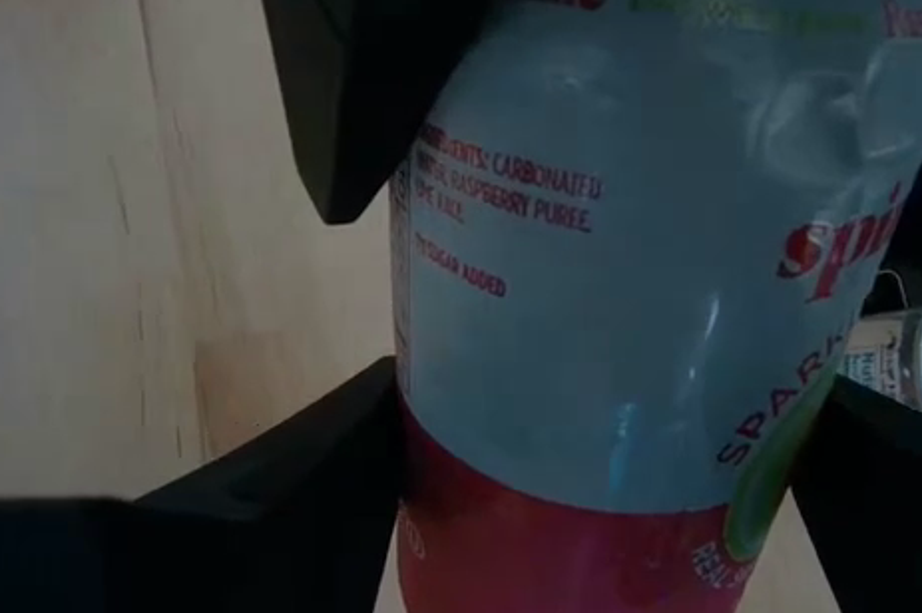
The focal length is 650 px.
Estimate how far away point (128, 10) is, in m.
0.221
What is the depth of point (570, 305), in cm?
6.2
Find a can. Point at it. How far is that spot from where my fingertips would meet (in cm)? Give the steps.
Where the fingertips would meet: pixel (609, 392), depth ≈ 11.0 cm
Can: pixel (654, 178), depth ≈ 5.6 cm
Forward = object depth − fingertip depth = 5.6 − 11.0 = -5.4 cm
Right of the fingertips ≈ -0.1 cm
Down from the fingertips ≈ -2.8 cm
Straight-line distance = √(forward² + right² + down²) = √((-5.4)² + (-0.1)² + (-2.8)²) = 6.1 cm
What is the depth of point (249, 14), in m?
0.245
